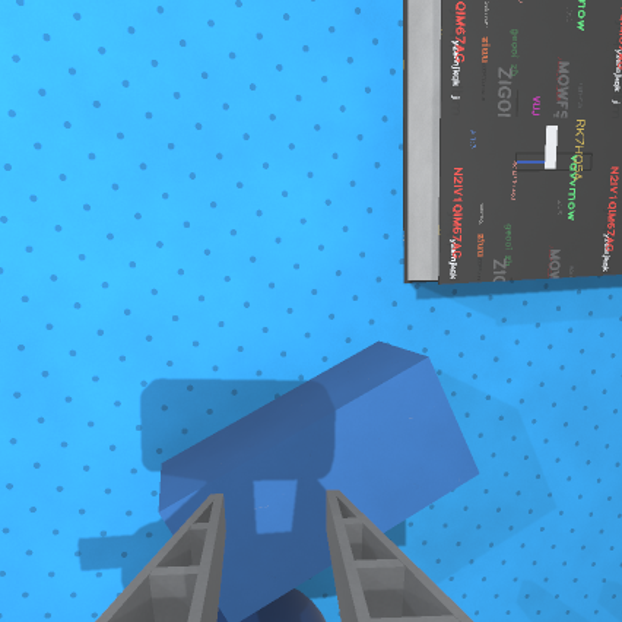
Q1. Before approaching pixel [232, 212], how far must I move horizontally and vertically to be lined up?
A. 0.7 inches to the left / 2.8 inches up B. 0.7 inches to the left / 2.8 inches down
A1. A

Q2. Before approaching the book, how far must I move horizontally and vertically to be lined up?
A. 5.8 inches to the left / 4.0 inches up B. 5.8 inches to the left / 4.0 inches down C. 5.8 inches to the right / 4.0 inches down D. 5.8 inches to the right / 4.0 inches up
A2. D

Q3. Before approaching pixel [205, 78], how far must I move horizontally and vertically to be lined up?
A. 1.1 inches to the right / 5.0 inches down B. 1.1 inches to the right / 5.0 inches up C. 1.1 inches to the left / 5.0 inches down D. 1.1 inches to the left / 5.0 inches up
A3. D

Q4. What's the remaining forward stroke to the book?
A. 4.9 inches B. 2.3 inches C. 1.0 inches D. 10.5 inches
A4. A

